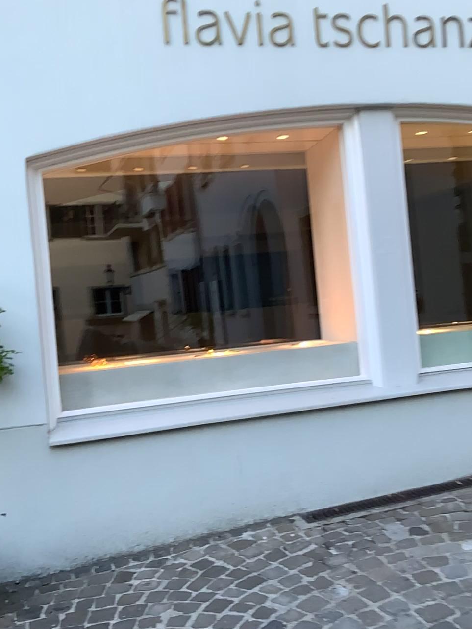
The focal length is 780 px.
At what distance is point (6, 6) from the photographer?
3.27 m

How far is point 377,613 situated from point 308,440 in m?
1.10

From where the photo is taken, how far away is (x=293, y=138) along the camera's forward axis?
3.85 meters

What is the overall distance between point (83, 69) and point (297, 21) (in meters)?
1.01

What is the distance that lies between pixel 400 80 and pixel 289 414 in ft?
5.48

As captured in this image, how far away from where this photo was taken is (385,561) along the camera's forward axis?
298cm

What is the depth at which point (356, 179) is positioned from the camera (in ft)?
12.3

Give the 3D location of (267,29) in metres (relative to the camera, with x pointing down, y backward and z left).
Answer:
(-1.31, -3.55, -0.14)

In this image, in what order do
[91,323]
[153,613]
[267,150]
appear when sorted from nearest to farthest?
1. [153,613]
2. [91,323]
3. [267,150]

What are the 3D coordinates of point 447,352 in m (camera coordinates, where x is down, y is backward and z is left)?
(0.19, -3.96, -1.08)

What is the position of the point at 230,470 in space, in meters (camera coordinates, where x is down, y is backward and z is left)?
(0.69, -3.50, 0.02)

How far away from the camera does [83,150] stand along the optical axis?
3.34 metres

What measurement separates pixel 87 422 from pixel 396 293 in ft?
5.09

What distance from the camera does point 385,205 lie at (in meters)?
3.76

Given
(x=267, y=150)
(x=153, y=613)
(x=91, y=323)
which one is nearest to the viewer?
(x=153, y=613)

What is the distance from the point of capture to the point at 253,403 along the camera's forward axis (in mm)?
3551

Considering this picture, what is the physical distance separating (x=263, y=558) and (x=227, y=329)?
1.08 metres

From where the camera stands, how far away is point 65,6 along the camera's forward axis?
333 cm

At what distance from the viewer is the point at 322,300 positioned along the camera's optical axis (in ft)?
13.4

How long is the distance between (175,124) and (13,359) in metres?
1.21

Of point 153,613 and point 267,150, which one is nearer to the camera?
point 153,613
